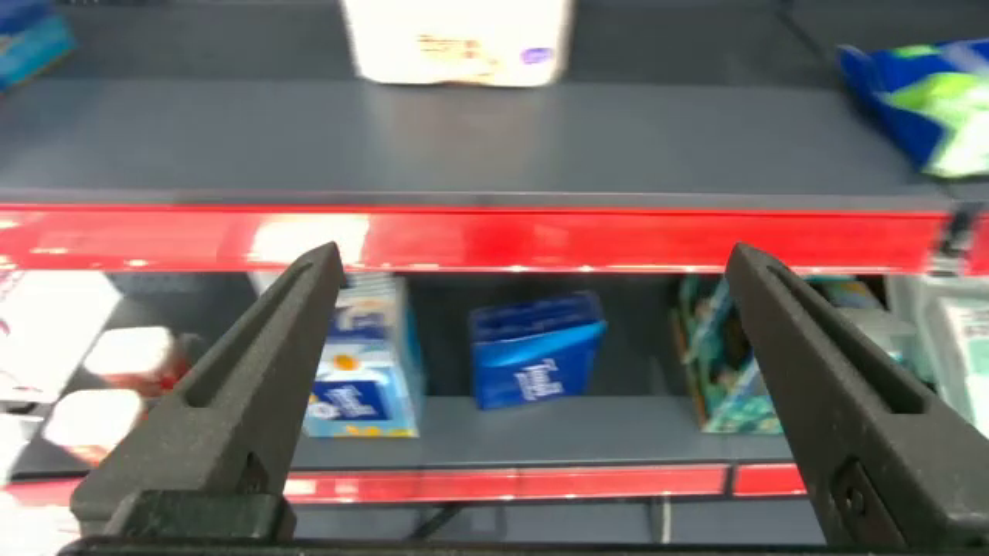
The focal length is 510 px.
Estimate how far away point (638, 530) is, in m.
0.926
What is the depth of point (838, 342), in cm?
9.6
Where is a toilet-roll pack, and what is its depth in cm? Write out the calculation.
Location: (456, 37)
Edges: (350, 44), (567, 44)
Size in the image = 567 - 350 = 217 px
Physical size ≈ 16.4 cm
Depth = focal length * physical size / size in the image = 510 * 16.4 / 217 = 38.5 cm
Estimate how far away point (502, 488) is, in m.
0.627
